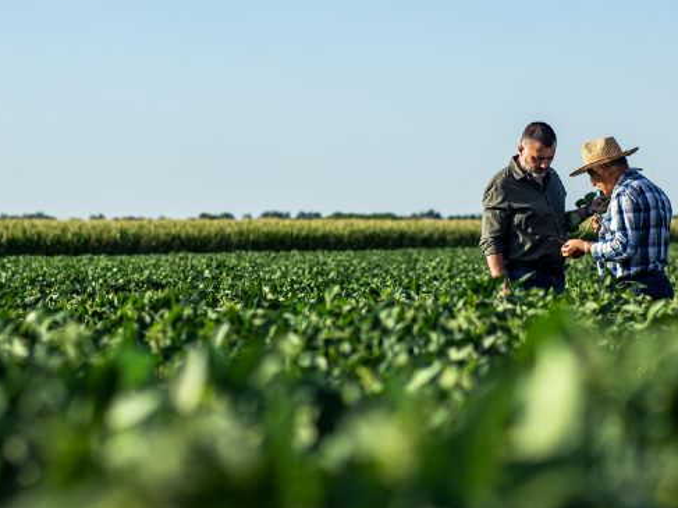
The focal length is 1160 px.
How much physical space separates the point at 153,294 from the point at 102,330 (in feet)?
2.80

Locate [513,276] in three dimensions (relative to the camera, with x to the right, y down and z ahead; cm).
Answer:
(136, 17, 910)

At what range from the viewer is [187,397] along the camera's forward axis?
78.7 inches

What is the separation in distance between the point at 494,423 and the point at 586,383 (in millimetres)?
204

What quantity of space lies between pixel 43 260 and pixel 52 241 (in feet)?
48.2

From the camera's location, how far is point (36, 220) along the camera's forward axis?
50410 millimetres

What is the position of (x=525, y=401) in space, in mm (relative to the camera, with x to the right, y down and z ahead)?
(250, 197, 1560)

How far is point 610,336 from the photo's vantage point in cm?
503

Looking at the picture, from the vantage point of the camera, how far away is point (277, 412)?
1.96m

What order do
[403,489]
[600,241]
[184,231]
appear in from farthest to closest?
1. [184,231]
2. [600,241]
3. [403,489]

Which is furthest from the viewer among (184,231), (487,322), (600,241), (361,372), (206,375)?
(184,231)

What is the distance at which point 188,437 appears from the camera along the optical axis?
1.37m

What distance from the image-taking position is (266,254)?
36.8m

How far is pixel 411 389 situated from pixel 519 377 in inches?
45.8

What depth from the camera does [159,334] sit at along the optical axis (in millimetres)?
4477

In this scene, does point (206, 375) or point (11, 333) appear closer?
point (206, 375)

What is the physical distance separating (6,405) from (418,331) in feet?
9.27

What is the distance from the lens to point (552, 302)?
223 inches

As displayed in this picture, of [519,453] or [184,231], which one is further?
[184,231]

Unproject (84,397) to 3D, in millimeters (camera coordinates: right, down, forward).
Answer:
(-477, 268, 2185)

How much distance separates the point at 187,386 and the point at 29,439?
0.28m

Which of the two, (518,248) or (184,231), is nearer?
(518,248)

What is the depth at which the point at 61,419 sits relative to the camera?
197 cm
